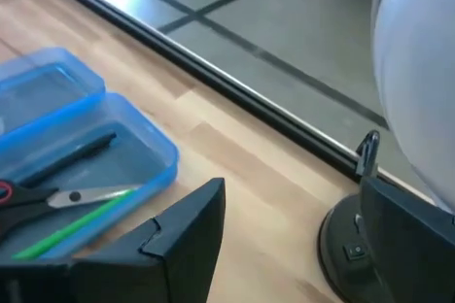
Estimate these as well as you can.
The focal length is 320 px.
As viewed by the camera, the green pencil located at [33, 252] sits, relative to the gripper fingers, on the left.
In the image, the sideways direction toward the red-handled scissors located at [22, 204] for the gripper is left.
